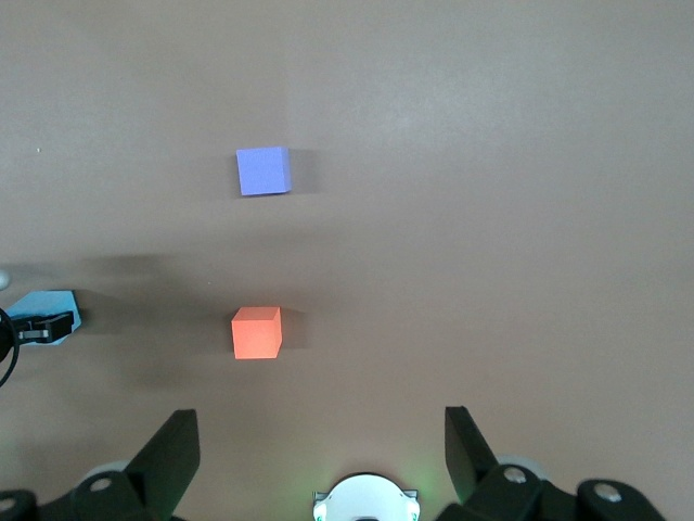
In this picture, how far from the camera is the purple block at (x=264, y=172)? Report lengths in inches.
22.3 in
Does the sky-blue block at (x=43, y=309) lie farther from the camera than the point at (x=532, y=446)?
no
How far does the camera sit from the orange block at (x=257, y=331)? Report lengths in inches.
24.3 in
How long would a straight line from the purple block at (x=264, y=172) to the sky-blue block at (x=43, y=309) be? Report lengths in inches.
15.2 in
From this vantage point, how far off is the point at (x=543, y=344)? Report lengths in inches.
26.5 in
